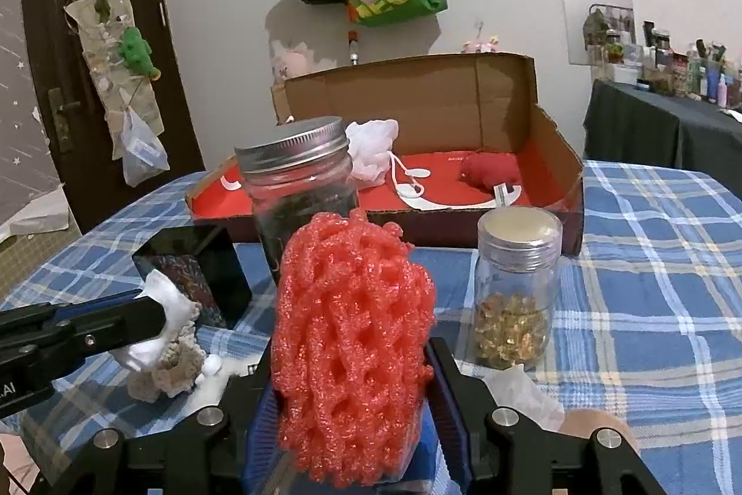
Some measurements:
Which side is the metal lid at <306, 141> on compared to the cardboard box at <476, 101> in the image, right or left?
left
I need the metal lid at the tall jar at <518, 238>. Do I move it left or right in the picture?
right
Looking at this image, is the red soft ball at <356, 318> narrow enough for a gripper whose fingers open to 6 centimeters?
yes
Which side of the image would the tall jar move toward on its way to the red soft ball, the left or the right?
left
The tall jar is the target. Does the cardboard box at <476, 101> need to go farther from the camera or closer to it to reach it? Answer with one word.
closer
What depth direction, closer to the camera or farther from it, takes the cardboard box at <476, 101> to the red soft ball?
closer
